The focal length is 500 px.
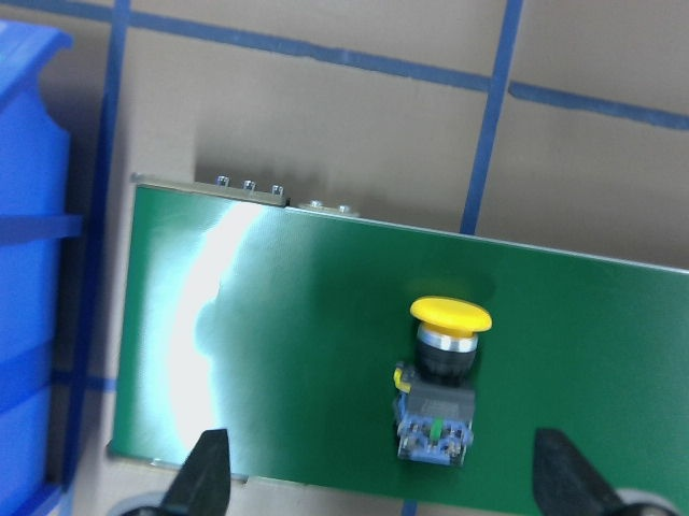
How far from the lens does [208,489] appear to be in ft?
0.40

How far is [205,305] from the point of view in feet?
0.92

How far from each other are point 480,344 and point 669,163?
0.611 feet

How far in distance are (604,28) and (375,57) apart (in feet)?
0.49

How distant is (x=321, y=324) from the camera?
283 mm

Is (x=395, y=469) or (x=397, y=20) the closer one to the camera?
(x=395, y=469)

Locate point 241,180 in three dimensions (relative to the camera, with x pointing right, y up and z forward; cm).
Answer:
(-7.5, 5.2, 33.6)

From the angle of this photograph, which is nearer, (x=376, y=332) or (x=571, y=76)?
(x=376, y=332)

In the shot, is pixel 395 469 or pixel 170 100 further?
pixel 170 100

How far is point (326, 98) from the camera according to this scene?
32.8 cm

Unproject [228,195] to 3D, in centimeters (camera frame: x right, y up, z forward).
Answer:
(-6.8, 3.5, 27.5)

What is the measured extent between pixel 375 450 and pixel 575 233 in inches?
7.65

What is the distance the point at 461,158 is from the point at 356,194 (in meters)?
0.07

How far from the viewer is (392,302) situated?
281mm

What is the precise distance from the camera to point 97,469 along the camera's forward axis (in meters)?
0.37

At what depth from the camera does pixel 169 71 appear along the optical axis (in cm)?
32.4

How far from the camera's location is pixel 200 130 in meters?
0.33

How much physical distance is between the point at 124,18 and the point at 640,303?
0.36m

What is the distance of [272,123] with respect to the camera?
0.33 meters

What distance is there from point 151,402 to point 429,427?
0.518 ft

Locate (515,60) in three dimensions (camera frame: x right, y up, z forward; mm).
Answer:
(105, 129, 326)
